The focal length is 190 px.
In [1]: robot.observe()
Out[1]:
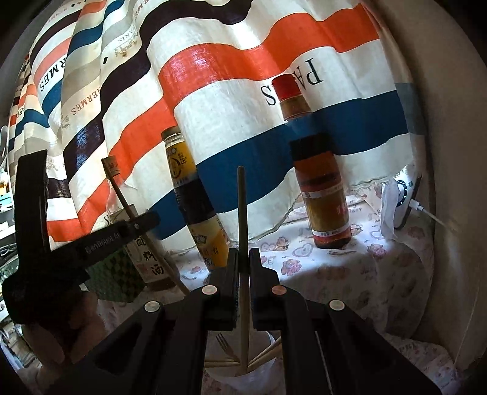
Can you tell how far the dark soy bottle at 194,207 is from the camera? It's about 26.3 cm away.
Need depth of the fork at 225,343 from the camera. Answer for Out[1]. About 20.5 cm from the camera.
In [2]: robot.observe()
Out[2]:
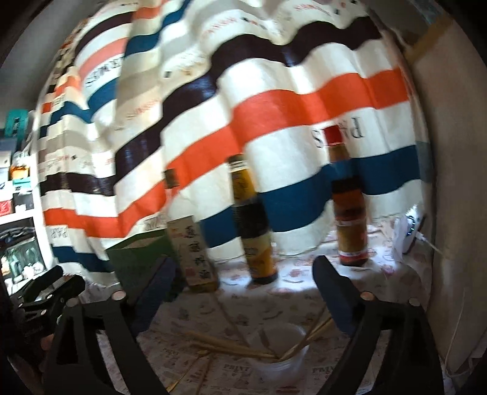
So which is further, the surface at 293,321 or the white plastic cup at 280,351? The surface at 293,321 is the more distant one.
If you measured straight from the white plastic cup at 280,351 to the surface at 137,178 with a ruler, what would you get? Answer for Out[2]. About 46.7 cm apart.
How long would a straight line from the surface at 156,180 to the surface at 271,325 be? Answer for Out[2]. I get 39.9 cm.
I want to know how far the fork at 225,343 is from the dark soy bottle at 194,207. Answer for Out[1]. 20.3 cm or so.
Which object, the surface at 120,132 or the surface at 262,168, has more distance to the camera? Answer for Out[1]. Probably the surface at 120,132.
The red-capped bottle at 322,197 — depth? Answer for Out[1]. Around 23.2 cm.
